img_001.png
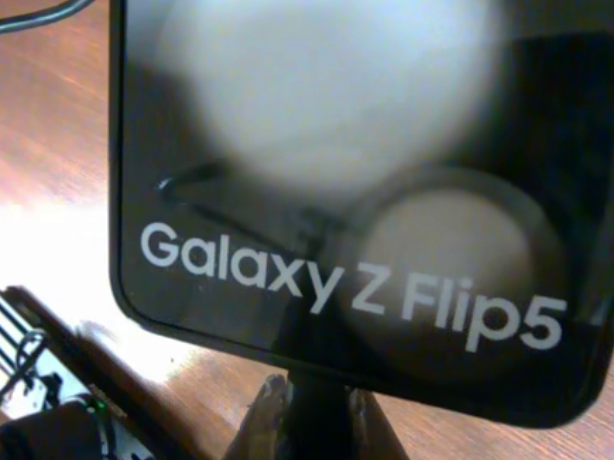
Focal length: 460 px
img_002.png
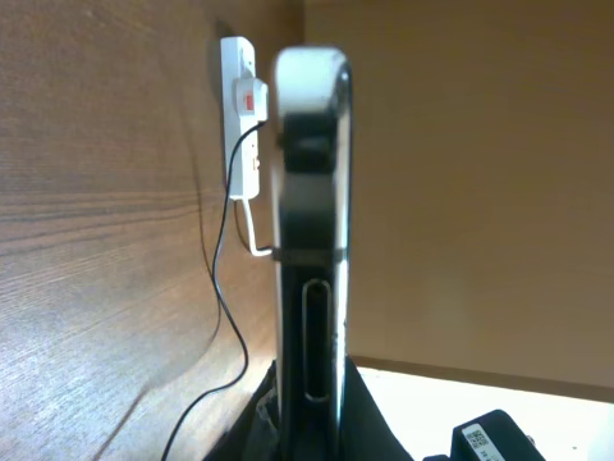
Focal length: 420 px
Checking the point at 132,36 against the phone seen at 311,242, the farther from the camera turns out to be the point at 132,36.
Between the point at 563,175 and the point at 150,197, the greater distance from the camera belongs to the point at 563,175.
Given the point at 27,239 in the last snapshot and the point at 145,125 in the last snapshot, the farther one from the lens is the point at 145,125 in the last snapshot.
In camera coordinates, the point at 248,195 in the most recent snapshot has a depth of fifty-six centimetres.
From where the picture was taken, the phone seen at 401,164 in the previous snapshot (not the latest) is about six centimetres away.
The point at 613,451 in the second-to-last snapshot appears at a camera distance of twenty-two centimetres.
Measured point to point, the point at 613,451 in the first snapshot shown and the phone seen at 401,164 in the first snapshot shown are twenty-four centimetres apart.
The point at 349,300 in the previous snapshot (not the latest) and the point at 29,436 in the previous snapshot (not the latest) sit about thirty-six centimetres from each other.
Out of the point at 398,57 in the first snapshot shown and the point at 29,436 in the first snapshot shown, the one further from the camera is the point at 29,436 in the first snapshot shown.
